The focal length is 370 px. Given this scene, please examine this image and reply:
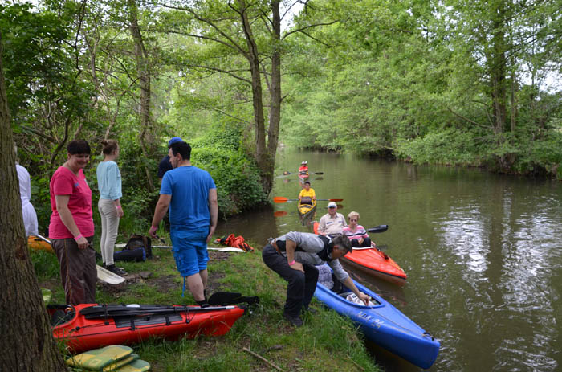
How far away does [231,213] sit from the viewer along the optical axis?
1211cm

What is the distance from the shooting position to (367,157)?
36.7 meters

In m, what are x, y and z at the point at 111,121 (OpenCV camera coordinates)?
(-3.09, -1.17, 6.65)

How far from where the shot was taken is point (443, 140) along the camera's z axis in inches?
804

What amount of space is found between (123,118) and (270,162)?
689 cm

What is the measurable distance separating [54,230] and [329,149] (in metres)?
46.2

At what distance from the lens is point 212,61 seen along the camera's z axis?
1244 cm

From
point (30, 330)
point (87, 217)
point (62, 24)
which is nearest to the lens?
point (30, 330)

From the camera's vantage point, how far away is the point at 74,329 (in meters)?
2.83

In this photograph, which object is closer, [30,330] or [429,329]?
[30,330]

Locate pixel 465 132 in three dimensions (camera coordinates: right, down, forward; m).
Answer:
(10.56, -3.04, 20.95)

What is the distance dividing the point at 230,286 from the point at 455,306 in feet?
12.0

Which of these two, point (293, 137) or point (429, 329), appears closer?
point (429, 329)

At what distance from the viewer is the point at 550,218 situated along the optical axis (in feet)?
37.0

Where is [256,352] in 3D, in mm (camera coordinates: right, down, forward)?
(-218, 1481, 3260)

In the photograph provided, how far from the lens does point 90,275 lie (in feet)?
11.3

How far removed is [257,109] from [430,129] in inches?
593

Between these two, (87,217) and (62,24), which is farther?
(62,24)

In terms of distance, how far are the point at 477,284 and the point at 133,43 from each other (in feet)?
28.4

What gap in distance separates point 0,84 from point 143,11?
810 centimetres

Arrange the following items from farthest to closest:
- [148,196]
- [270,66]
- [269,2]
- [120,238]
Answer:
[270,66] > [269,2] > [148,196] > [120,238]

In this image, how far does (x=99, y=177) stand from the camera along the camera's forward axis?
4.39 meters

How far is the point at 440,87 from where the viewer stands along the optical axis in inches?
854
